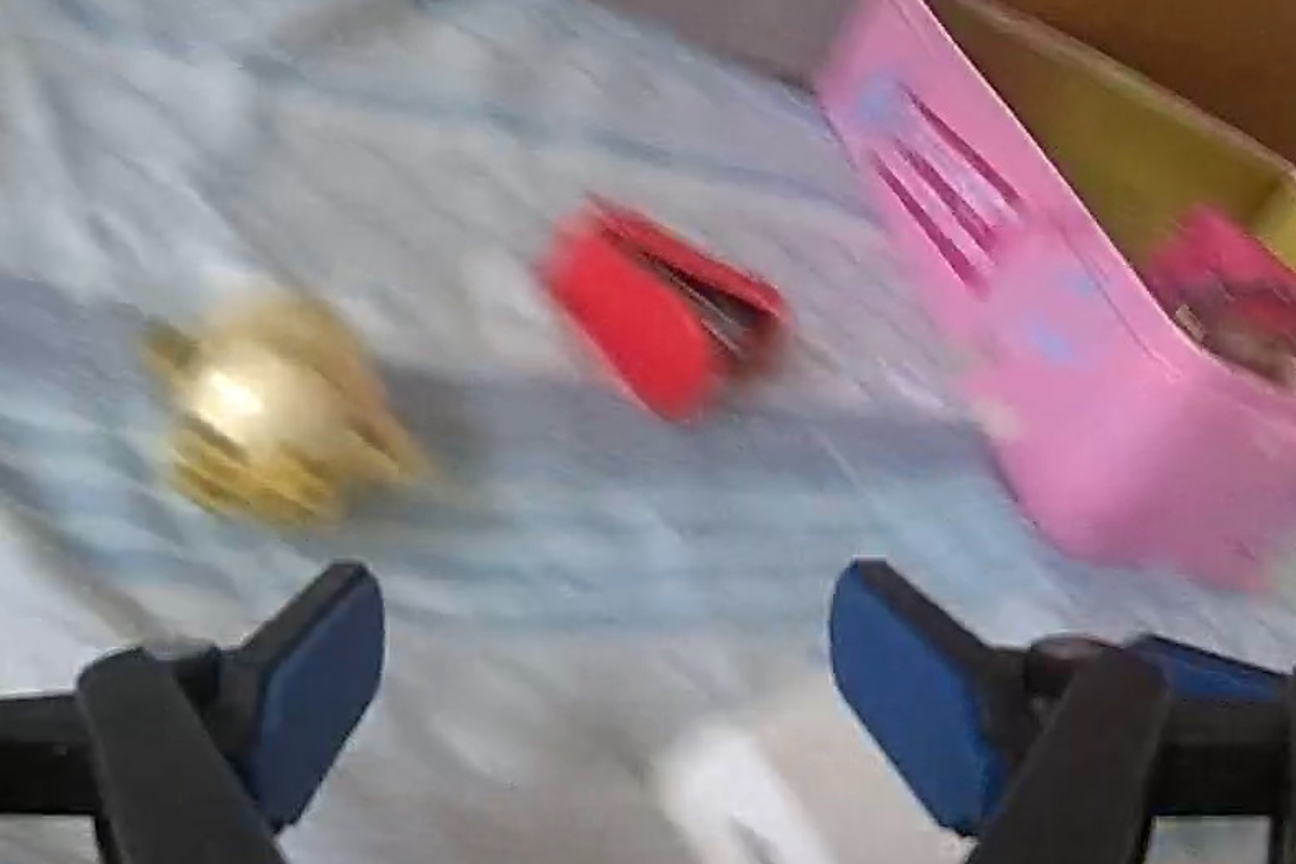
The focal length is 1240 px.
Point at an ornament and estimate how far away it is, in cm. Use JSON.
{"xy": [269, 408], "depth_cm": 20.0}
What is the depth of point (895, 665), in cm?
12.4
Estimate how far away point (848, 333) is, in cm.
37.4
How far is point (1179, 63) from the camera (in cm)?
59.7
